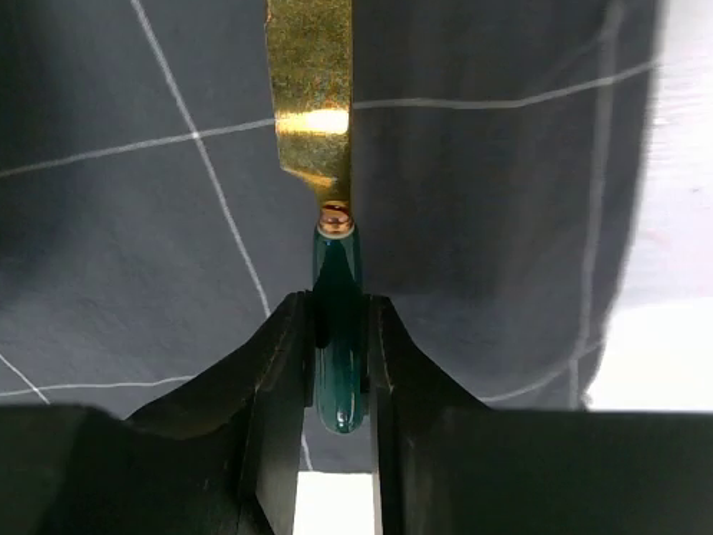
[request] Quick one: depth of the surface at (699,296)? Tell me briefly.
[reply] The depth is 16.4 cm.
[request] From the camera's point of view, is the surface at (310,231) more than 35 cm away? (yes/no)
[reply] No.
[request] In this picture, how far from the camera is the surface at (340,92)? Tell me briefly.
[reply] 10.6 cm from the camera.
[request] What's the camera depth reading for the surface at (372,59)? Tell me briefly.
[reply] I'd estimate 11.9 cm.
[request] I want the one farther from the camera, the surface at (561,17) or the surface at (42,296). Tell me briefly.
[reply] The surface at (42,296) is deeper.
